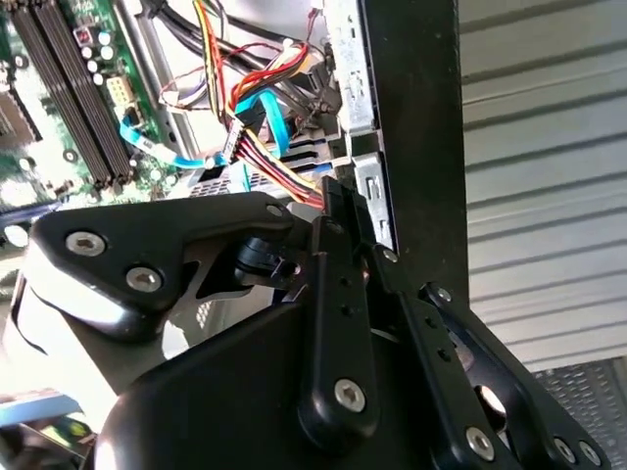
The real-world distance between the point at (510, 423) and the point at (560, 349) is approximately 18.7 in.
The real-world distance between the point at (525, 23) and the point at (581, 431) is approximately 12.6 in.
The real-world distance between the point at (109, 299) and the point at (589, 58) is approximately 15.7 in.
In this photo, of the point at (560, 349) and the point at (510, 423), the more distant one is the point at (560, 349).
